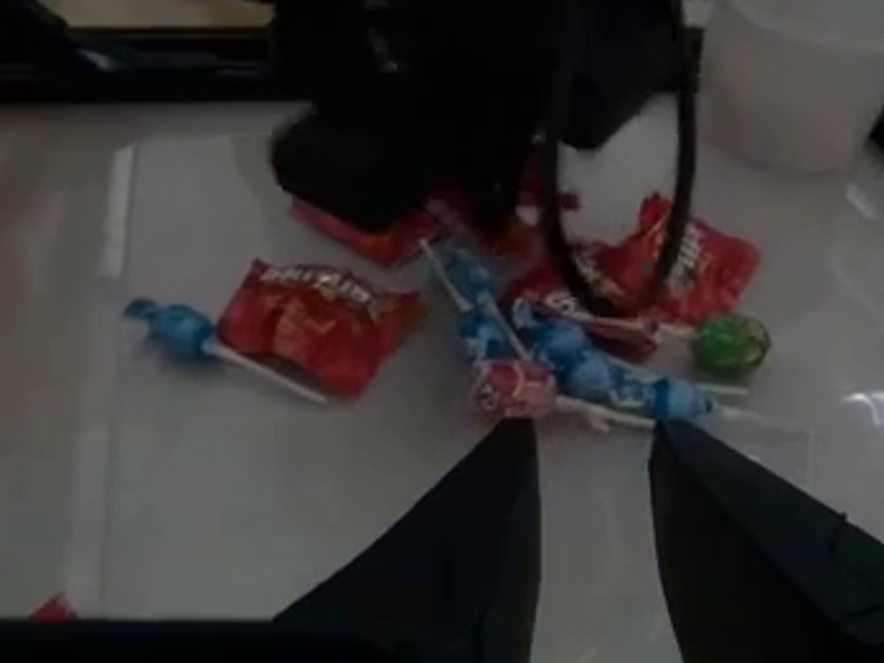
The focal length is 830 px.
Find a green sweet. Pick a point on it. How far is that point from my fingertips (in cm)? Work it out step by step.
Where the fingertips would meet: at (602, 452), depth ≈ 10.9 cm
Green sweet: at (725, 341), depth ≈ 35.4 cm
Forward = object depth - fingertip depth = 35.4 - 10.9 = 24.5 cm
Right of the fingertips ≈ 7.6 cm
Down from the fingertips ≈ -0.6 cm
Straight-line distance = √(forward² + right² + down²) = √(24.5² + 7.6² + (-0.6)²) = 25.7 cm
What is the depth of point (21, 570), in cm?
25.4
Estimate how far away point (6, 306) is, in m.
0.342
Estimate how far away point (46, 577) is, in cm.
25.3
